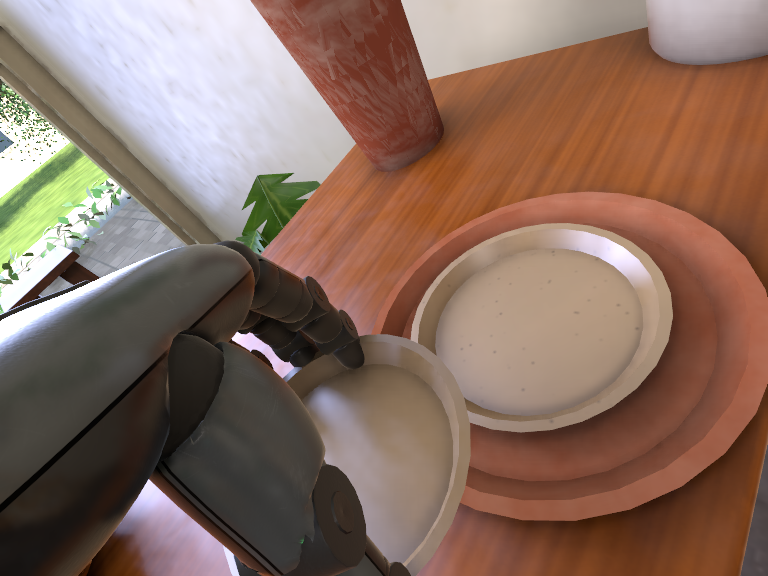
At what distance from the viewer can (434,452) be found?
0.512 feet

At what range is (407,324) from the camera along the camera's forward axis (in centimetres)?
30.2

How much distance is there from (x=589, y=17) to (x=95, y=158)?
75.05 inches

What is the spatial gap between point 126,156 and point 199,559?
1.937m

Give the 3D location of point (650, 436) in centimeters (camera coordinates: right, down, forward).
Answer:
(11.7, 6.5, 18.7)

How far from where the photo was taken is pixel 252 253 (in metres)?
0.138

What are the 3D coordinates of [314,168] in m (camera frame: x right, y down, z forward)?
(-0.178, -0.306, 1.086)

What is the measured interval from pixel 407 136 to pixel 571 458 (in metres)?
0.346

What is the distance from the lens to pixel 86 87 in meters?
1.486

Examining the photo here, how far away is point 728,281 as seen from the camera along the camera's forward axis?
0.205 meters

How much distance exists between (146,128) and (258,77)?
2.657ft

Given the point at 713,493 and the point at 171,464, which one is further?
the point at 713,493

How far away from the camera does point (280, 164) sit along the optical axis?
3.828ft

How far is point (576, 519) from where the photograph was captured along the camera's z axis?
17.2 cm

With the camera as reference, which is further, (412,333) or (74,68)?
(74,68)

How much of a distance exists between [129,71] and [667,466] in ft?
4.953

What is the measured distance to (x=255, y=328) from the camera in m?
0.188

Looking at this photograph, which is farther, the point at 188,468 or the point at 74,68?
the point at 74,68

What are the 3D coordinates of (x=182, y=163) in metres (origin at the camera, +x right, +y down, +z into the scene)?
(-0.744, -0.460, 1.566)

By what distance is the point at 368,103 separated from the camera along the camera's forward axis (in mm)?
411

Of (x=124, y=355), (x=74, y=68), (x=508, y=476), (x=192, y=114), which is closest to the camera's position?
(x=124, y=355)

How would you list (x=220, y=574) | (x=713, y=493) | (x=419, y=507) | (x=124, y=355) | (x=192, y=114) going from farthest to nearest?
(x=192, y=114) > (x=220, y=574) > (x=713, y=493) > (x=419, y=507) > (x=124, y=355)

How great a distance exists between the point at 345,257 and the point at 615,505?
11.66 inches
